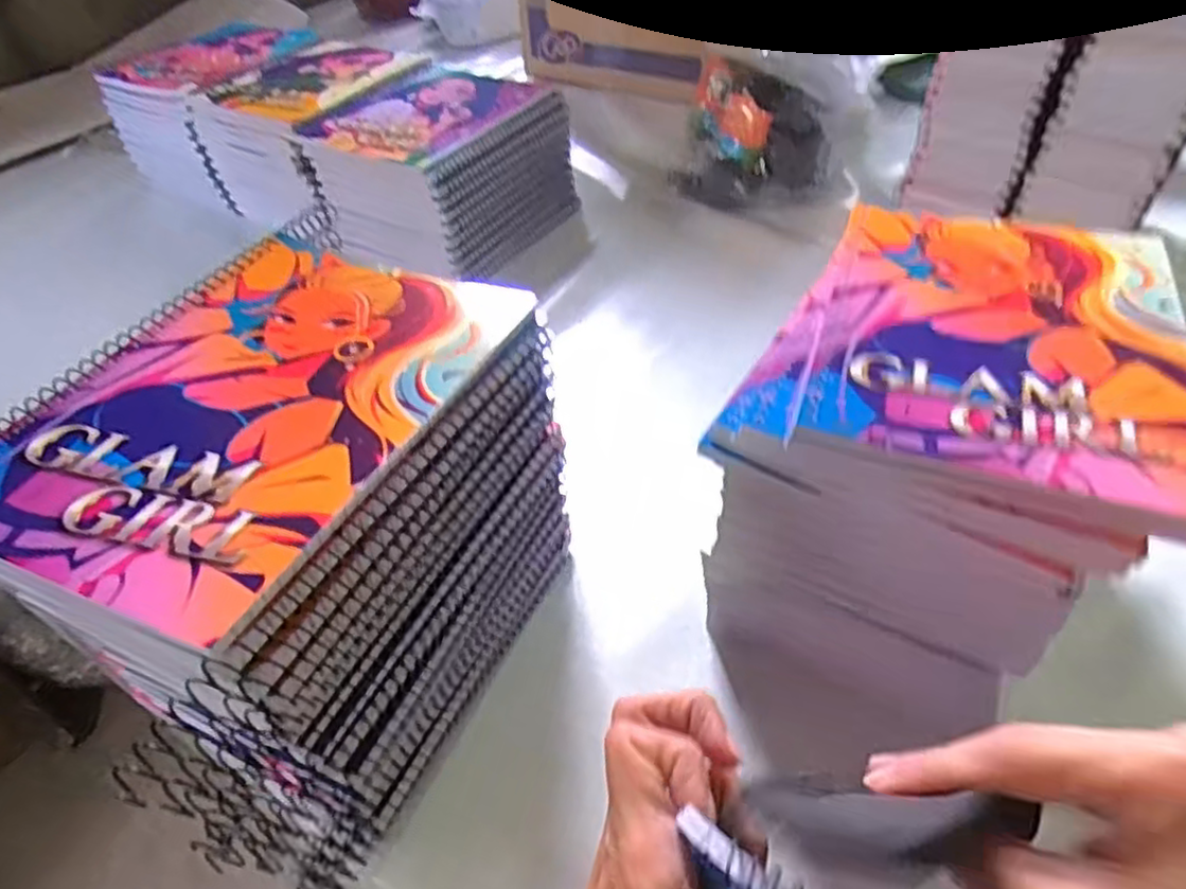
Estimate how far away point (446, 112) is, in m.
0.664
